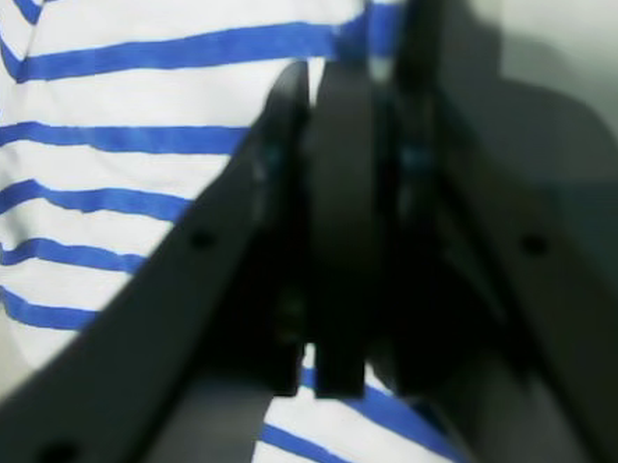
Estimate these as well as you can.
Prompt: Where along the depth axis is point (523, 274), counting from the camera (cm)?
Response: About 7.6 centimetres.

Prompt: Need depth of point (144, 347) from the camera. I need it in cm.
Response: 7.0 centimetres or so.

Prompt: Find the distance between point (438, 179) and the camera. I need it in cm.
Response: Point (438, 179) sits about 9.1 centimetres away.

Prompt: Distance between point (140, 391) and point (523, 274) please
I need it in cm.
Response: About 3.8 centimetres apart.

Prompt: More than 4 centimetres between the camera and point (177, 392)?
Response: yes

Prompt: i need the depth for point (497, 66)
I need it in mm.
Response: 99 millimetres, roughly.

